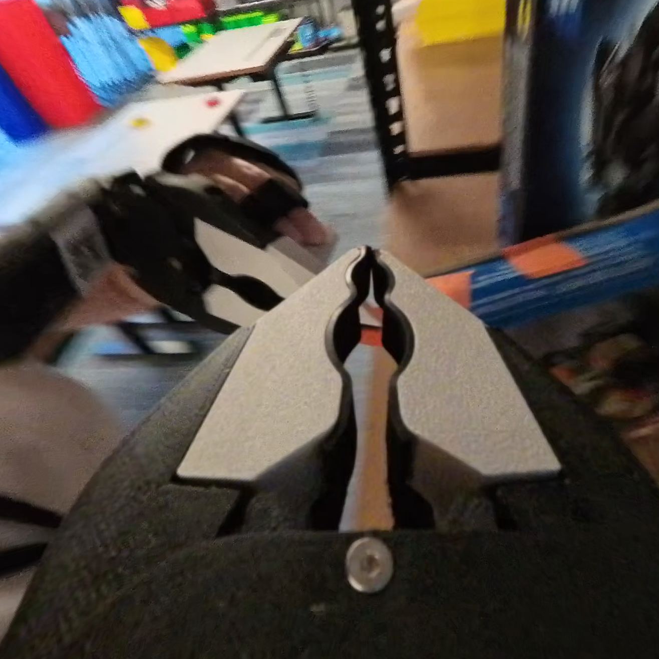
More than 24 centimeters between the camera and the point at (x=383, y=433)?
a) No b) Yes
b)
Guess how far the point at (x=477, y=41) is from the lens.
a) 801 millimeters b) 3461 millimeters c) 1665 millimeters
a)
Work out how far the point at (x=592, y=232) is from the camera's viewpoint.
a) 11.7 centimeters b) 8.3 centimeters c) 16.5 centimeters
c)
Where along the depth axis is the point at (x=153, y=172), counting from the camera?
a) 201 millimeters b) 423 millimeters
a)
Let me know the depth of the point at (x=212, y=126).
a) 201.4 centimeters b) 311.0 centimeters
a)
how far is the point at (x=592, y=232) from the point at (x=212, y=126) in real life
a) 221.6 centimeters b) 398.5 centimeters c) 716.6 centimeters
a)
